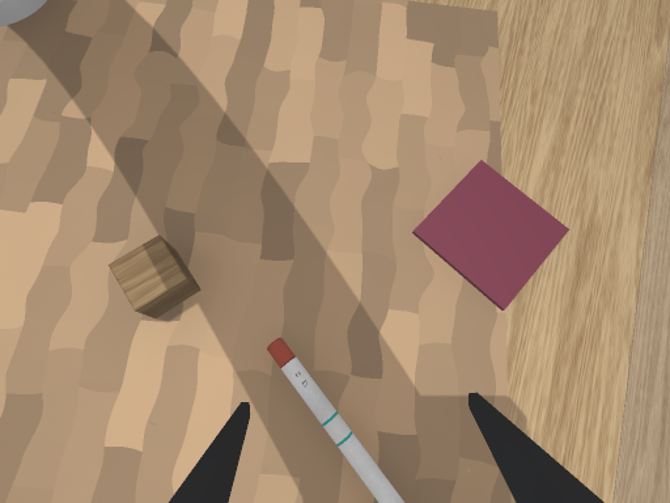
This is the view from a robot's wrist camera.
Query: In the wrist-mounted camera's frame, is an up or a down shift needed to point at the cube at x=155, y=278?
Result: up
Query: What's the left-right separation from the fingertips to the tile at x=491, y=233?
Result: right 94 mm
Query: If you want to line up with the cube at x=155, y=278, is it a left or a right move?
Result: left
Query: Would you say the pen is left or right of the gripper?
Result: left
